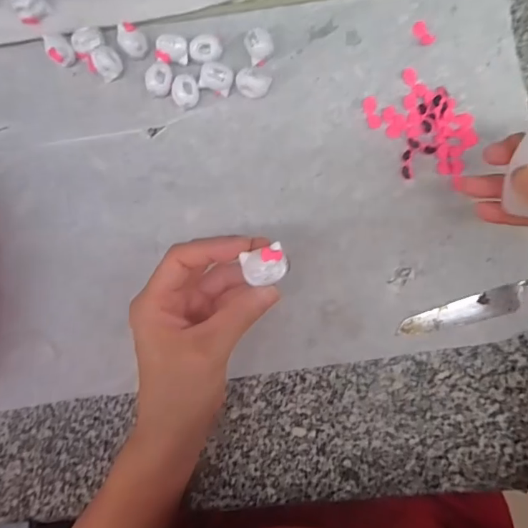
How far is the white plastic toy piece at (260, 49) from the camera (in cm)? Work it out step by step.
Endpoints: (251, 29), (263, 62)
Real size ~ 2.7 cm
Size in pixels = sqrt((263 - 251)**2 + (62 - 29)**2) = 35 px
Focal length ~ 450 px
Depth = focal length * real size / size in pixels = 450 * 2.7 / 35 = 34.7 cm
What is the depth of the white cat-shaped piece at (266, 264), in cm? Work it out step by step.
Endpoints: (242, 273), (287, 259)
Real size ~ 2.6 cm
Size in pixels = sqrt((287 - 242)**2 + (273 - 259)**2) = 47 px
Depth = focal length * real size / size in pixels = 450 * 2.6 / 47 = 24.9 cm
